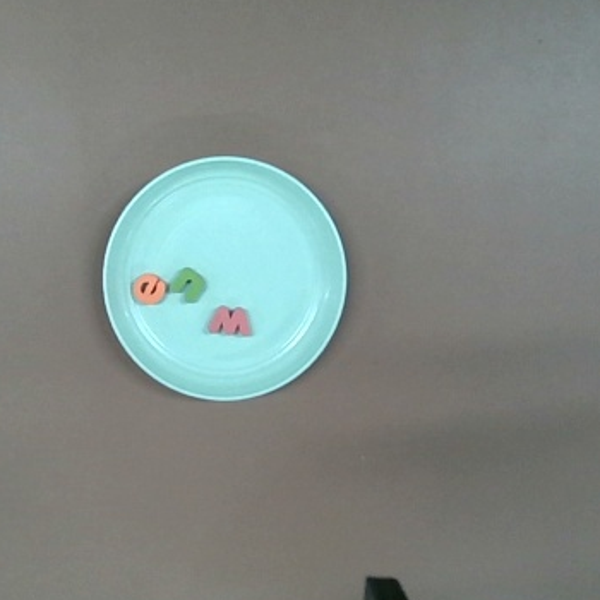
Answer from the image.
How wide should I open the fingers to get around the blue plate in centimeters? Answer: 19.8 cm.
